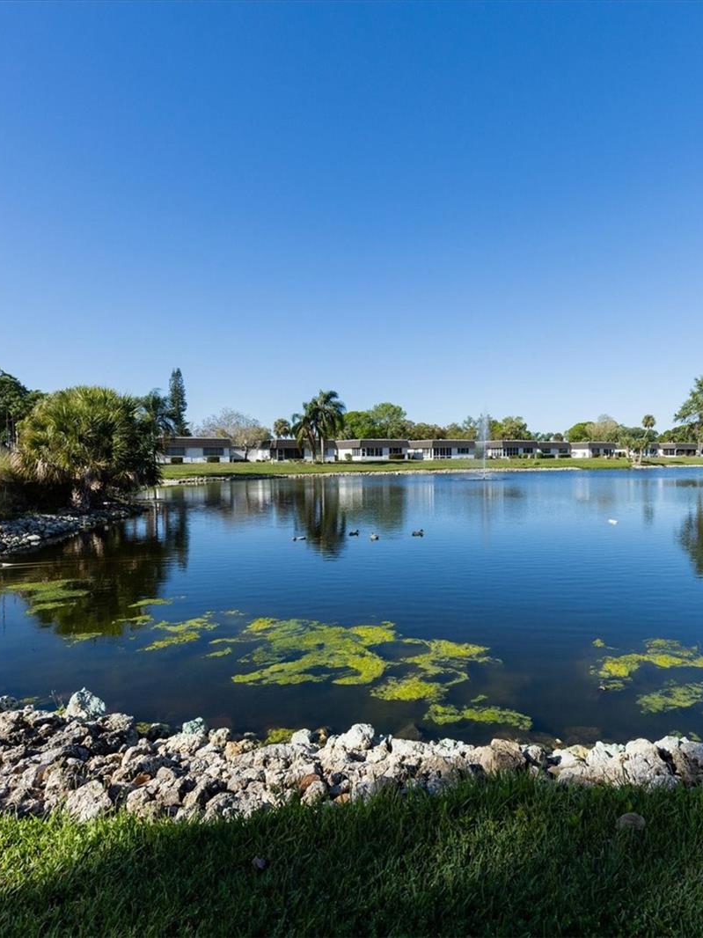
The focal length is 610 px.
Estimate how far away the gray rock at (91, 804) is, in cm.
382.6
